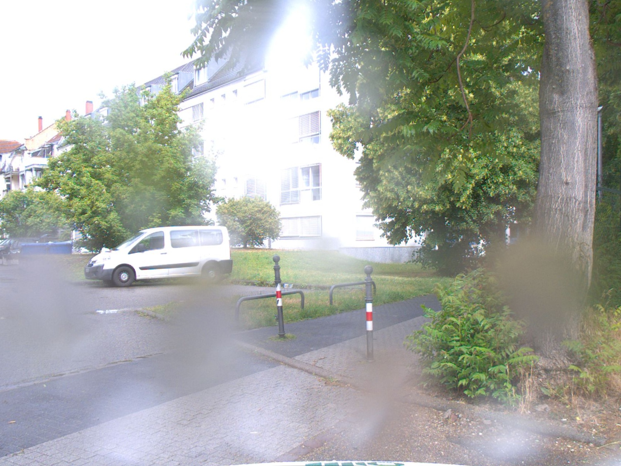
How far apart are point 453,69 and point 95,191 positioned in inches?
954

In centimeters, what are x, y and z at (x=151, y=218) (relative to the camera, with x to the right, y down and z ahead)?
(-714, -62, 2840)

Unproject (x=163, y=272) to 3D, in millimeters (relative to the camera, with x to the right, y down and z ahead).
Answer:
(-4903, 1233, 20971)

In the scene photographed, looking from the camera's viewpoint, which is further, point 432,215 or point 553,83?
point 432,215

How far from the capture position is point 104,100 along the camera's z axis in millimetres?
29384

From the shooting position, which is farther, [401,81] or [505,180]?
[505,180]

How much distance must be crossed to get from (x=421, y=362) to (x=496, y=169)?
1505 centimetres

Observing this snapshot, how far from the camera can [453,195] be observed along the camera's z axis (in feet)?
66.8

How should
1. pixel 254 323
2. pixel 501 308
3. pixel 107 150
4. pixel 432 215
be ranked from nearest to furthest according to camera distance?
pixel 501 308 < pixel 254 323 < pixel 432 215 < pixel 107 150

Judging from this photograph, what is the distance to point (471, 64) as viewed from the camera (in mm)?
7401

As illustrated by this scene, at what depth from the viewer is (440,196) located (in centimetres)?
2048

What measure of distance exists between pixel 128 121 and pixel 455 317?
26992mm

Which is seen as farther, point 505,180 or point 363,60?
point 505,180

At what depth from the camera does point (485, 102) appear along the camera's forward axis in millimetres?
6413

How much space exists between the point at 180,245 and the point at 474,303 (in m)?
16.3

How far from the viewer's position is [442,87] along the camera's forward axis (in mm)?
6967

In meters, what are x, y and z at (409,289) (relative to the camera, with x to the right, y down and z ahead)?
(2.57, 1.39, 16.26)

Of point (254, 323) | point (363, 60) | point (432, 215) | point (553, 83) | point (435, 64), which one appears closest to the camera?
point (553, 83)

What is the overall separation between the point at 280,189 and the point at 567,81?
3710 centimetres

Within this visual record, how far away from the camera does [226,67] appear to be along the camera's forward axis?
761 cm

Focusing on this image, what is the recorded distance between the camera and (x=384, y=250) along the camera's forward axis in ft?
128

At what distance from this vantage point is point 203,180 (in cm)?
2811

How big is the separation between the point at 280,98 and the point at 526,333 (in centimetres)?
3853
